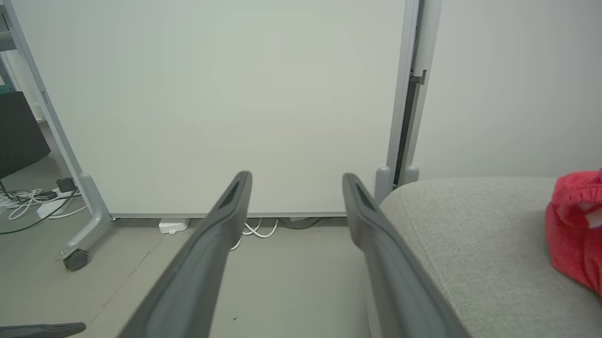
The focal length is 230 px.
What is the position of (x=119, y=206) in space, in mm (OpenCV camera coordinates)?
(-622, 133, 784)

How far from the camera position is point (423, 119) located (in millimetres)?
596

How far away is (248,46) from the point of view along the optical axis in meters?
0.539

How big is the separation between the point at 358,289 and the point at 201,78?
2.195ft

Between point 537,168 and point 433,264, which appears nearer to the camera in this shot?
point 433,264

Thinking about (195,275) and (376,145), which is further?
(376,145)

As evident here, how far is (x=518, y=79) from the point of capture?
1.746 ft

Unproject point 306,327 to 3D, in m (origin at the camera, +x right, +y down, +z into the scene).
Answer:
(0.018, 0.359, 0.512)

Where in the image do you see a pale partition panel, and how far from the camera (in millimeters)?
[212, 94], 594 millimeters

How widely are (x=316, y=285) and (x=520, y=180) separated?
49.2 centimetres

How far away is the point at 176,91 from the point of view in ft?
1.953

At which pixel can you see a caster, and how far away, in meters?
(75, 258), 0.666 meters

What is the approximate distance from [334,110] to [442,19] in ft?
0.999

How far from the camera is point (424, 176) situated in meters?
0.671

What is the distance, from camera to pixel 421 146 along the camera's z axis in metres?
0.629

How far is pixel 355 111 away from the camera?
1.954 ft

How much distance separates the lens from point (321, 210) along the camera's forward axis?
743 millimetres

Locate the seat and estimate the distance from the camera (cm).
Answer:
[470, 234], 26.2 cm

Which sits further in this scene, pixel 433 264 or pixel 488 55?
pixel 488 55

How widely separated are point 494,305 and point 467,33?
56.3 centimetres
